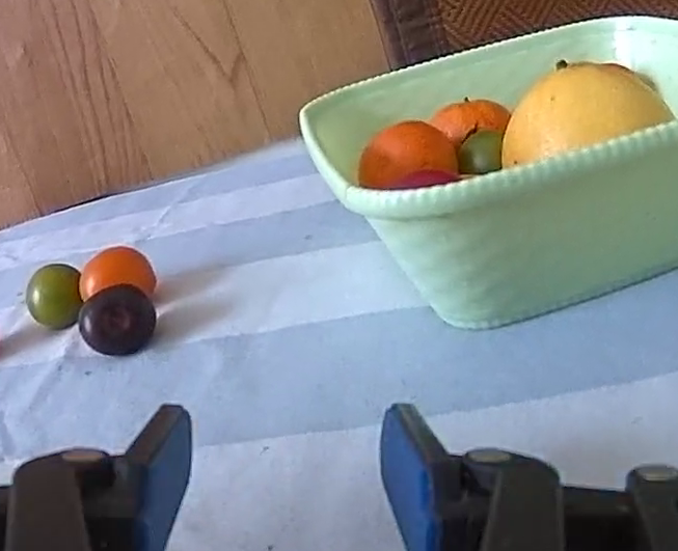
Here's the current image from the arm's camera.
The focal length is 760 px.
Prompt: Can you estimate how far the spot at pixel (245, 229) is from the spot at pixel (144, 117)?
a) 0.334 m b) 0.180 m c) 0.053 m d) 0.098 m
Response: b

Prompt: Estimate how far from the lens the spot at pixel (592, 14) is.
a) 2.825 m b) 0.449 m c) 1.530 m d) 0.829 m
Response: b

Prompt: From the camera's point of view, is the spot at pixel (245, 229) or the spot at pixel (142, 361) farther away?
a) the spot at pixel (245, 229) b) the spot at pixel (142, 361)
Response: a

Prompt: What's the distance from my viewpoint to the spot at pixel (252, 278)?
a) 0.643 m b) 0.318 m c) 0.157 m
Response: b

